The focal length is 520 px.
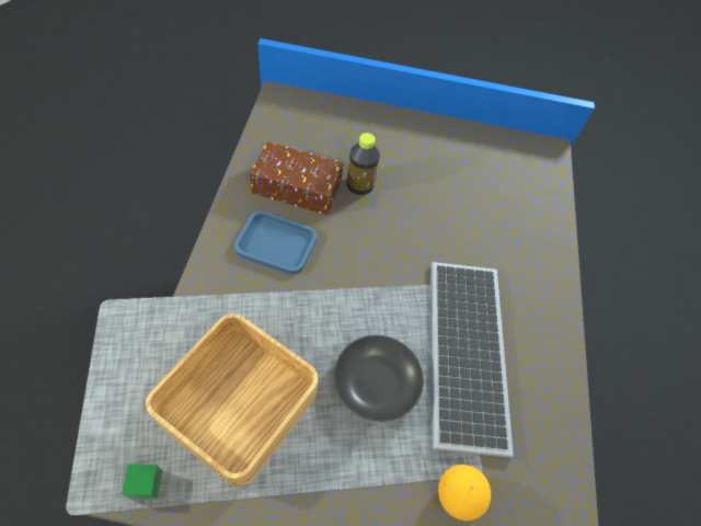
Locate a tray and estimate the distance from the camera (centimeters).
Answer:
[276,242], 103.7 centimeters

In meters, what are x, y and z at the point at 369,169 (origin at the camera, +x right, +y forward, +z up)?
(0.039, 1.061, 0.190)

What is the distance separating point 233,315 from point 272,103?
0.608 m

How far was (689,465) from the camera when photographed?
171.1 centimetres

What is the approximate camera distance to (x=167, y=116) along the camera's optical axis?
7.728 feet

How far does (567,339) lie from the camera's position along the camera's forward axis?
98.2 centimetres

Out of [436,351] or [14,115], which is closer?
[436,351]

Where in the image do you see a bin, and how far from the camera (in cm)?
(233,398), 86.2 cm

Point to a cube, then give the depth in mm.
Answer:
[141,481], 749 mm

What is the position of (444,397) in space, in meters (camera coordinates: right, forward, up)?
(0.158, 0.884, -0.227)

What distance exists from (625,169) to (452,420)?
2.048 meters

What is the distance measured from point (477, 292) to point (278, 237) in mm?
403

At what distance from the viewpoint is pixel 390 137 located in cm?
123.0

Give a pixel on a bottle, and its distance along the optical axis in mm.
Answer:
(363, 166), 1051 mm

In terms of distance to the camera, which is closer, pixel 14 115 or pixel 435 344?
pixel 435 344

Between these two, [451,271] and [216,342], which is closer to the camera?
[216,342]

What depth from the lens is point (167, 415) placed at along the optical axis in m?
0.838

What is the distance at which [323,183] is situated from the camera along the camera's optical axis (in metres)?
1.053

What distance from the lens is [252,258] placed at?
1.001m

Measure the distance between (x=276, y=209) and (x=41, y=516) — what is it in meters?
1.157

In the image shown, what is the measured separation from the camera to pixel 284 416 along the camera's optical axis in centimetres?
85.3
